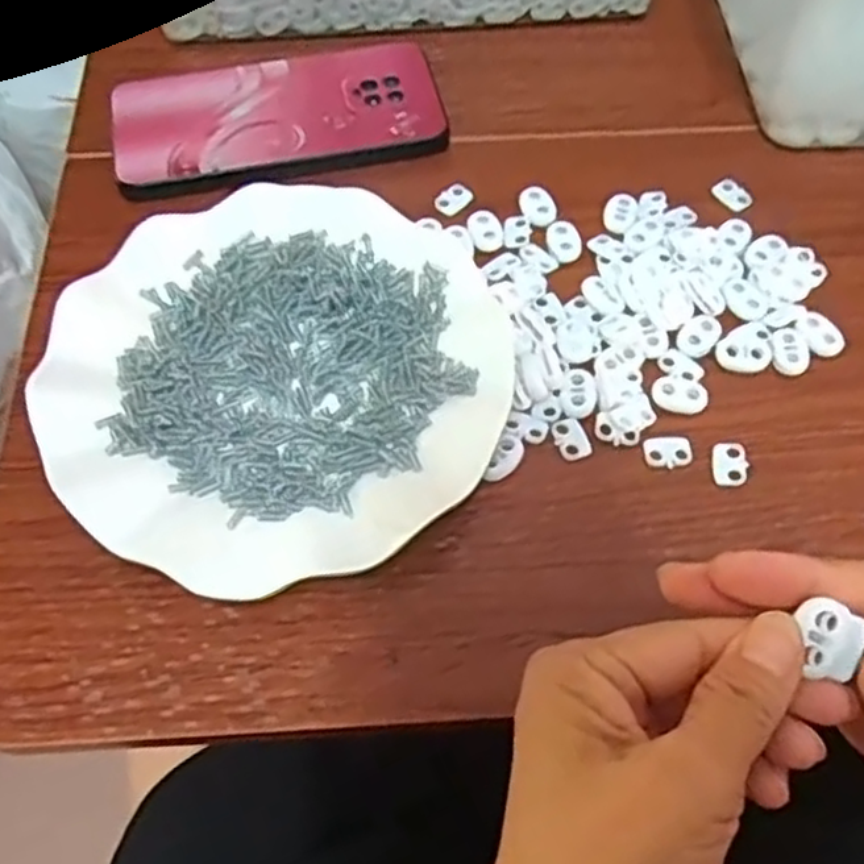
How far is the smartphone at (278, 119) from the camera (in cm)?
45.0
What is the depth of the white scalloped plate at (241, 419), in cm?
36.3
